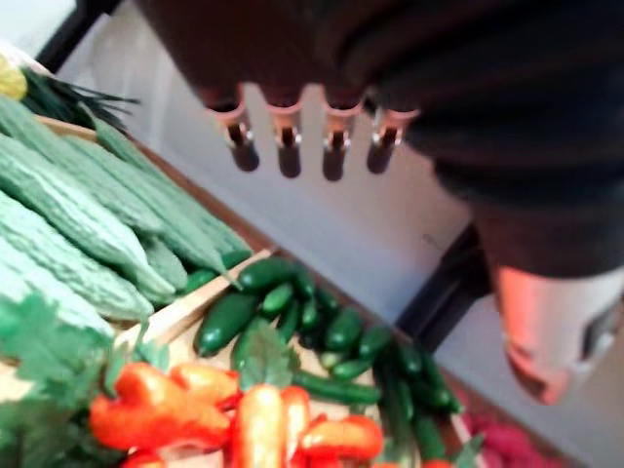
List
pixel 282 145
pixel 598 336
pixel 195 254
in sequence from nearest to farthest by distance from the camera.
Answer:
pixel 598 336
pixel 282 145
pixel 195 254

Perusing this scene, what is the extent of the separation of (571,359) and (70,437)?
24.5cm

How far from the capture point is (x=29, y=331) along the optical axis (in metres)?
0.172

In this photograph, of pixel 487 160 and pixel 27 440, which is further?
pixel 27 440

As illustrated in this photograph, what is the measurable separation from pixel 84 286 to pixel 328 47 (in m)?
0.257

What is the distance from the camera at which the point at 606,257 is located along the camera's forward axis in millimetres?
89

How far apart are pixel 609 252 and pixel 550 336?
5.4 centimetres

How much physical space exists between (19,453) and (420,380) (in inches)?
19.65

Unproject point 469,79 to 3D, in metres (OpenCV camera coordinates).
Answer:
(0.026, -0.029, 0.052)

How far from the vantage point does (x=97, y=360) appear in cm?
18.2

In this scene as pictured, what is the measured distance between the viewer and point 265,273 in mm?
467

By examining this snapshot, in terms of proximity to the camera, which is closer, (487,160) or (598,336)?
(487,160)

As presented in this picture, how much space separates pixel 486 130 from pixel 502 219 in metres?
0.040

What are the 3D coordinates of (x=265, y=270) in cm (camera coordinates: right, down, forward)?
(-8.8, 4.4, 47.2)

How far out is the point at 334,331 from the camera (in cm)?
49.3

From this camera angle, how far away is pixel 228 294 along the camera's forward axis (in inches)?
16.14

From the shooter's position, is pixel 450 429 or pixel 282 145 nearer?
pixel 282 145

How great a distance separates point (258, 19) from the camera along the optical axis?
0.200ft

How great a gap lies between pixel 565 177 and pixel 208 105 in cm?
11.2

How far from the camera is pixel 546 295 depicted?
109mm

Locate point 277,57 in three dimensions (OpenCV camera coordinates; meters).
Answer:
(-0.010, -0.045, 0.072)

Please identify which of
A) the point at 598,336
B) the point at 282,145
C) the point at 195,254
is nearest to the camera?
the point at 598,336

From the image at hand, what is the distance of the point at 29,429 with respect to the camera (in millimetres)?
137
